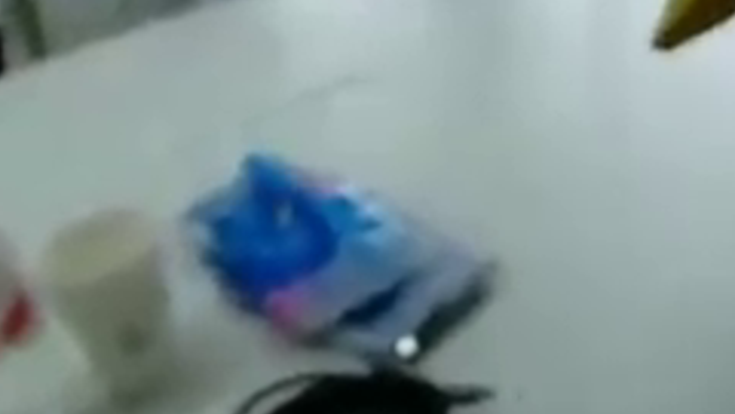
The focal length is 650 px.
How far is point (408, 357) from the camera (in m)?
0.332
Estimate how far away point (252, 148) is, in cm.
59.9
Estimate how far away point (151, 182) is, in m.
0.569
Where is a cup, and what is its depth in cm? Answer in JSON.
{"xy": [102, 274], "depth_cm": 29.8}
